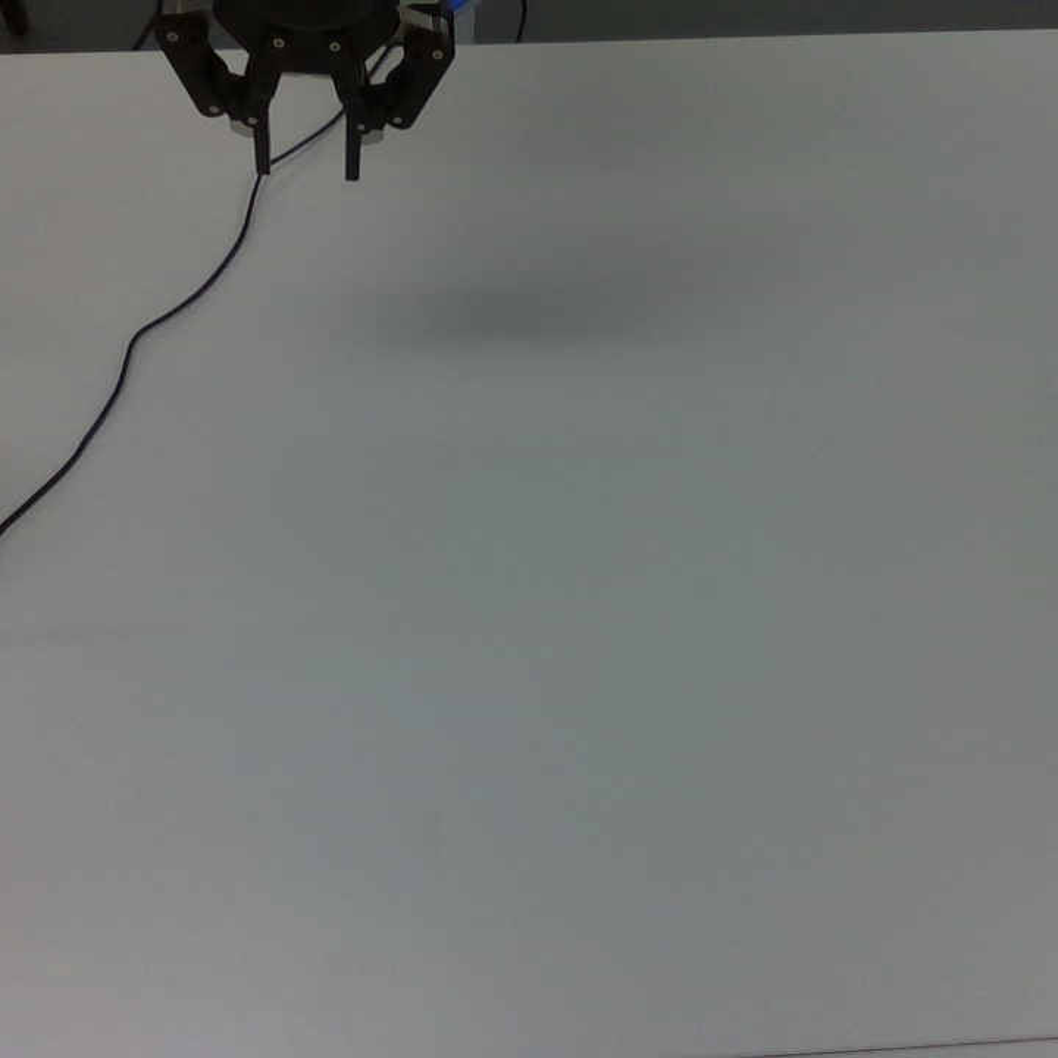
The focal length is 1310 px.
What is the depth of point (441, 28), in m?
0.608
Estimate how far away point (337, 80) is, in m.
0.615
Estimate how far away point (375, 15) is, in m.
0.589
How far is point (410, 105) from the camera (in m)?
0.638
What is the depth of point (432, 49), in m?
0.606
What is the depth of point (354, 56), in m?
0.609
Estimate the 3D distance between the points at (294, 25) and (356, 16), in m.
0.027
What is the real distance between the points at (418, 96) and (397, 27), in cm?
4.1
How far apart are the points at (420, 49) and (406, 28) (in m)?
0.012
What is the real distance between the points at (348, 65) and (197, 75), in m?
0.073
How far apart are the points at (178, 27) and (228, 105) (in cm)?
5.6
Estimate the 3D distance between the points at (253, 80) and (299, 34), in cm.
3.3
